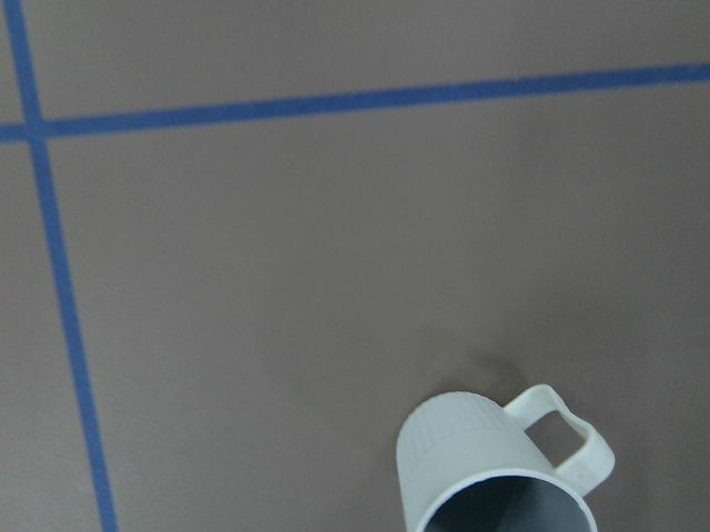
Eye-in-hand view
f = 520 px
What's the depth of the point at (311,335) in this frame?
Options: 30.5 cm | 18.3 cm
30.5 cm
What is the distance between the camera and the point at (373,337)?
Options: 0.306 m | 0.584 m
0.306 m
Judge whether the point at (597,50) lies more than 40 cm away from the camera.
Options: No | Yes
No
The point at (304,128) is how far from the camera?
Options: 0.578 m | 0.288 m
0.288 m
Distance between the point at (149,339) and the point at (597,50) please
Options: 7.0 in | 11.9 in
11.9 in
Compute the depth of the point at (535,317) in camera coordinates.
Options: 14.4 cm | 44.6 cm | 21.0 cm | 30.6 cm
30.6 cm
